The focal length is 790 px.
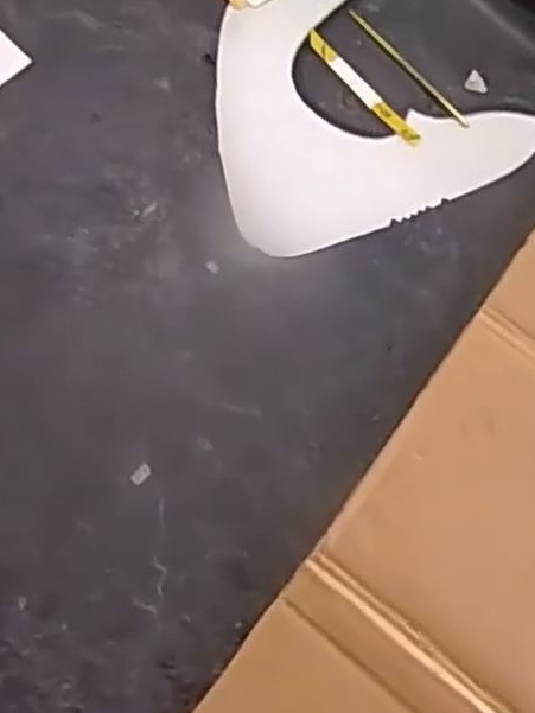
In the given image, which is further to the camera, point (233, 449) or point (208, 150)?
point (208, 150)

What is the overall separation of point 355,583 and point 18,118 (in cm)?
30.7

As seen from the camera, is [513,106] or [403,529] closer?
[403,529]

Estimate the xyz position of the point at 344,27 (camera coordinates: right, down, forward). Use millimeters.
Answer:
(49, -208, 485)

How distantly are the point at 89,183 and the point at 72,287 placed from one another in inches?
2.43

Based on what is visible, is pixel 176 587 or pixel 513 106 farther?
pixel 513 106

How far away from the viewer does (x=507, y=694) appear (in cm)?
39.1

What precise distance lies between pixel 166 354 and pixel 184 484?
6.7 cm

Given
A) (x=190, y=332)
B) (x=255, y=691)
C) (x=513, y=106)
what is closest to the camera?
(x=255, y=691)

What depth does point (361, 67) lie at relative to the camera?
1.566 ft

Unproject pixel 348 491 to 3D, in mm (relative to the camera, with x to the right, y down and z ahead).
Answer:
(39, 65, 403)

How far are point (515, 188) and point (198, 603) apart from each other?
289mm

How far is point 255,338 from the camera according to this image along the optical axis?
42.4cm

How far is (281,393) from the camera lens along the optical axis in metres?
0.417

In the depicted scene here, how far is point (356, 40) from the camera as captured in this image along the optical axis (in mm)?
483

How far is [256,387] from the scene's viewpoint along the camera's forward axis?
1.368 ft

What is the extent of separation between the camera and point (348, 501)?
40.0 centimetres

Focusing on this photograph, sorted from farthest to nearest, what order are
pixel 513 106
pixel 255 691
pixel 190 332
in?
pixel 513 106 > pixel 190 332 > pixel 255 691

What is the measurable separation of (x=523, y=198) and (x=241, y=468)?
22.7cm

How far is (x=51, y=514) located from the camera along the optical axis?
389 millimetres

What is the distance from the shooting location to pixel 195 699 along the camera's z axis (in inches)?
15.00

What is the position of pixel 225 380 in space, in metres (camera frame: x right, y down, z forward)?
(-0.022, 0.012, 0.416)

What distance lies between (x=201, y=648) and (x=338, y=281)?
197mm
